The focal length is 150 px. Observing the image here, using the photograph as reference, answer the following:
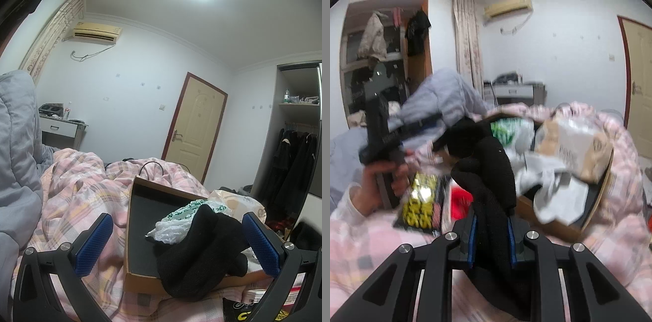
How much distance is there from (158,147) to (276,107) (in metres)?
1.73

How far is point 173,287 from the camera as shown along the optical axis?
0.09 metres

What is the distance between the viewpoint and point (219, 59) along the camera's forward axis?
2.32 meters

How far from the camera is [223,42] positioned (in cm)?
179.6

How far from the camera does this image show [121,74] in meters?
1.94

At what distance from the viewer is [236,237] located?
0.10 meters

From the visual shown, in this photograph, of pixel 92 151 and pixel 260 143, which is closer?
pixel 260 143

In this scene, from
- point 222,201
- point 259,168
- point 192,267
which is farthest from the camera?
point 259,168

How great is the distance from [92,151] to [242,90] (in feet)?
8.81

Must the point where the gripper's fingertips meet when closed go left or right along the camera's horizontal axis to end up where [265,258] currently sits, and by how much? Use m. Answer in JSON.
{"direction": "right", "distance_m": 0.042}

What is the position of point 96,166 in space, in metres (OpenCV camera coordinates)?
(-0.217, 0.018, 0.479)

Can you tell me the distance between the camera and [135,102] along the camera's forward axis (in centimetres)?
210.0

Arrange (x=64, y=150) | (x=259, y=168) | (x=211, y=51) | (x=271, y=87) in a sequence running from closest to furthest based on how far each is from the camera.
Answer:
(x=64, y=150)
(x=259, y=168)
(x=271, y=87)
(x=211, y=51)

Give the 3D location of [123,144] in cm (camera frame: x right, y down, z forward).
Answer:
(-55.5, -24.4, 216.2)

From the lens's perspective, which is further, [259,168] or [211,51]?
[211,51]

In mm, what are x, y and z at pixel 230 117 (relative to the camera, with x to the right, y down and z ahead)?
(1214, -795, 2433)

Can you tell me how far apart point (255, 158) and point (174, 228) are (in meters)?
2.08

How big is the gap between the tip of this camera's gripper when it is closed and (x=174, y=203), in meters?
0.18

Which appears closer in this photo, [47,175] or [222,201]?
[222,201]

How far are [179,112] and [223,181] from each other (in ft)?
4.30

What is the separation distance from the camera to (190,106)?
93.00 inches

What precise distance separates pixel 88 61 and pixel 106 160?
154.8cm

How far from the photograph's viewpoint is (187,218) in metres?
0.20

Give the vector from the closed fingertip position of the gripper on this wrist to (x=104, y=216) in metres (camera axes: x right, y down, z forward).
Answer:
(-0.057, 0.000, -0.025)

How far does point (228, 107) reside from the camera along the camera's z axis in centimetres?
251.6

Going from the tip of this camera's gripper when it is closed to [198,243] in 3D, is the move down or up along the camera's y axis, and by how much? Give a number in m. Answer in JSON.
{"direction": "down", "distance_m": 0.022}

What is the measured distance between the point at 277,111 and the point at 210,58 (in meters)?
1.90
